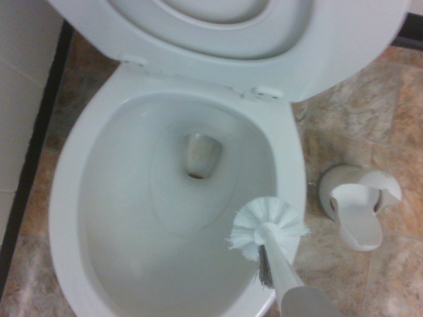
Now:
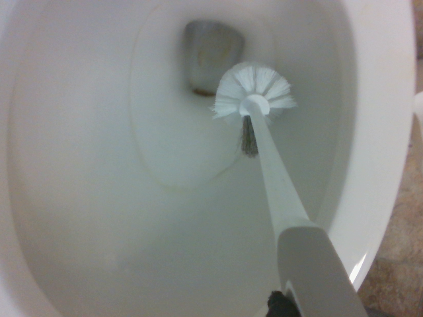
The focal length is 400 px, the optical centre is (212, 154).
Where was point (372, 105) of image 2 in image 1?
[280, 160]
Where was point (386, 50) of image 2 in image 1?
[288, 133]
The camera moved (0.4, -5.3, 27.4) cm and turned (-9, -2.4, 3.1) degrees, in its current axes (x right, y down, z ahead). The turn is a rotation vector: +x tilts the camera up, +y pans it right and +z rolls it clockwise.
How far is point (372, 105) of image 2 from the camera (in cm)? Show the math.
In image 1: (280, 160)
Lens distortion: small
Corrected for the turn = (280, 160) rotated by (9, 2.4, -3.1) degrees = (297, 92)
Parallax in x = 297 − 372 = -75 px
Pixels from centre = 297 − 212 = 85 px
Depth = (focal length × move right − pixels from centre × move ahead) / parallax = (400 × 0.4 − 85 × 27.4) / (-75) = (160 − 2329) / (-75) = -2169 / (-75) = 28.9 cm
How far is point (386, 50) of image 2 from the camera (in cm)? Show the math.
In image 1: (288, 133)
Lens distortion: small
Corrected for the turn = (288, 133) rotated by (9, 2.4, -3.1) degrees = (304, 64)
Parallax in x = 304 − 386 = -82 px
Pixels from centre = 304 − 212 = 92 px
Depth = (focal length × move right − pixels from centre × move ahead) / parallax = (400 × 0.4 − 92 × 27.4) / (-82) = (160 − 2520.8) / (-82) = -2360.8 / (-82) = 28.8 cm
